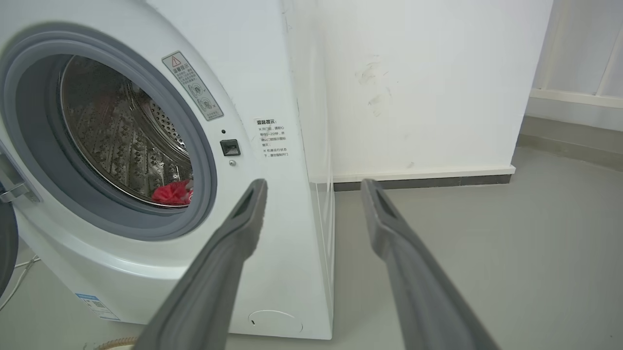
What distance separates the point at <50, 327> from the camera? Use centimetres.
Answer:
62.4 cm
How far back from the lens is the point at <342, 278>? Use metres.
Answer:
0.660 m
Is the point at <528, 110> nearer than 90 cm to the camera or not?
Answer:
no
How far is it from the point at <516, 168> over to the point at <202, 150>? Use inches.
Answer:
47.8 in
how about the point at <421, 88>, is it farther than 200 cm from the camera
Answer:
no
